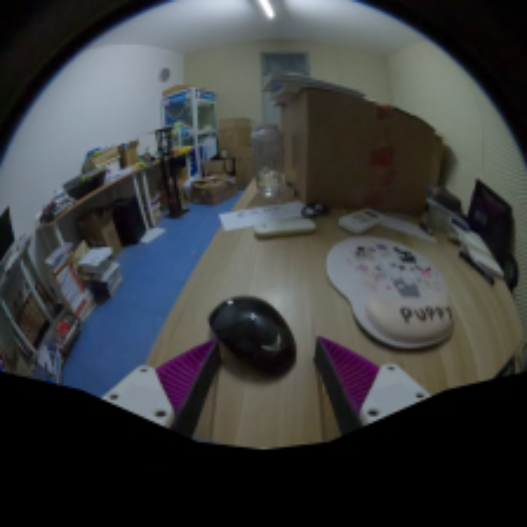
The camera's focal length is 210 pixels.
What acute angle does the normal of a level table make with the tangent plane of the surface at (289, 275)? around 90 deg
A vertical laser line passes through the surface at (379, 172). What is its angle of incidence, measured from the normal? around 88 deg
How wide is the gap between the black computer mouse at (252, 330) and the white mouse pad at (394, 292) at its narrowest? around 8.6 cm
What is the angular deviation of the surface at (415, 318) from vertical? around 86 deg
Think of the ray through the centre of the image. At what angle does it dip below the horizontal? around 37 deg
